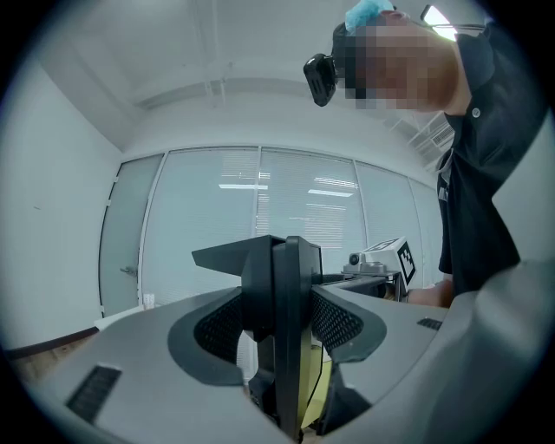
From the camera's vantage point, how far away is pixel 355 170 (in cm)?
129.5

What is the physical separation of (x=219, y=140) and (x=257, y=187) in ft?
2.415

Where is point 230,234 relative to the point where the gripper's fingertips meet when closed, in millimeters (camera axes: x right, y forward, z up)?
(-396, 935, -43)

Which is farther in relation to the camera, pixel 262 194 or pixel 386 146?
pixel 386 146

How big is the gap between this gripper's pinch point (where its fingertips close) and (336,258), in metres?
1.106

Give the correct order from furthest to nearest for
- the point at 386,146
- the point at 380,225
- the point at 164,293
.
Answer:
the point at 386,146
the point at 380,225
the point at 164,293

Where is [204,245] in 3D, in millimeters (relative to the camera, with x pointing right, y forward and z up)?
(-612, 1007, -192)

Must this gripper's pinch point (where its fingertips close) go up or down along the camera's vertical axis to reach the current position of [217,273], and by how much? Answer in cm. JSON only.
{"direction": "down", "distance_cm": 35.8}

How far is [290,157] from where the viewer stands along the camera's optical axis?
1255mm

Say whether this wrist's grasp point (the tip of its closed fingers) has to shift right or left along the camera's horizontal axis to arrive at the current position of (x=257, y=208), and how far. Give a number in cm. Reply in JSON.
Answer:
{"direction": "left", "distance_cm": 17.9}

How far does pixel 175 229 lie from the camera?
3.326 ft

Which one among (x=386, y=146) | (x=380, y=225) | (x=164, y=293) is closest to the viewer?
(x=164, y=293)

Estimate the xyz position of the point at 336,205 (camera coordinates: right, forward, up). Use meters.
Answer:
(0.557, 1.172, 0.162)

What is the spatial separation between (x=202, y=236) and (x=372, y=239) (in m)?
1.583

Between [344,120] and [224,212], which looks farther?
[344,120]

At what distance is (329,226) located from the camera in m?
1.119

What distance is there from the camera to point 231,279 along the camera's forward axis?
96.6cm

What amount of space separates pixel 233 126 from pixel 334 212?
4.829 feet

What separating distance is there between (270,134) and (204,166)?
0.782 metres

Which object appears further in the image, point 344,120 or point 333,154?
point 344,120

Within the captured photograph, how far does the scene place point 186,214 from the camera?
105.2 centimetres

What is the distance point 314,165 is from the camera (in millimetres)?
1257

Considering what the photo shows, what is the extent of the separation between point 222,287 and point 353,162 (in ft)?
6.015

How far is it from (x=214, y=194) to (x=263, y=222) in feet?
1.705

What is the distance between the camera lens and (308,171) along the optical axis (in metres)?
1.233

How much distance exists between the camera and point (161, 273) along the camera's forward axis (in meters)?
0.916

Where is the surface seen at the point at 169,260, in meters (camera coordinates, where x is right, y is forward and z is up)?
(-0.959, 0.950, -0.336)
